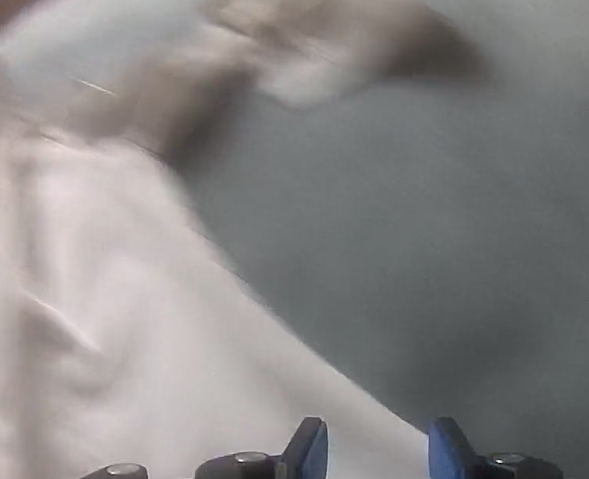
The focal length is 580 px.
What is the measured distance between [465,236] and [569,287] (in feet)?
0.15

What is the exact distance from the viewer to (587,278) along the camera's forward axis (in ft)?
0.59

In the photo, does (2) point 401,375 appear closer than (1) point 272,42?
Yes

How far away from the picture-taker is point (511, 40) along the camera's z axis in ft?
0.90

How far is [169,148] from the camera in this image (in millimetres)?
315

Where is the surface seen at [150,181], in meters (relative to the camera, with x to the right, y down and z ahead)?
(-0.076, -0.031, 0.300)

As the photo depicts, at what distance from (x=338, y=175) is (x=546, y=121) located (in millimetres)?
95

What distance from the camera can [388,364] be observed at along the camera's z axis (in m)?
0.19

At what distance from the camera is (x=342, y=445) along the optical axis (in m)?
0.17

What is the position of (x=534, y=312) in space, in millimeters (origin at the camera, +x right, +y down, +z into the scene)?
(79, 23, 180)

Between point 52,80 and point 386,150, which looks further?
point 52,80

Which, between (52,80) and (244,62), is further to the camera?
(52,80)

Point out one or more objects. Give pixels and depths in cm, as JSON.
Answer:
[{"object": "grey-blue blanket", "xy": [558, 254], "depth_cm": 18.9}]

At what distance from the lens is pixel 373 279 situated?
0.21 m

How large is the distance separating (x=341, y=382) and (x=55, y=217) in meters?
0.22

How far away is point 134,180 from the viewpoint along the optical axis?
12.09 inches

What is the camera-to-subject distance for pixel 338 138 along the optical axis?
0.892 ft

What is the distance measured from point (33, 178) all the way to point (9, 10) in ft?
4.11
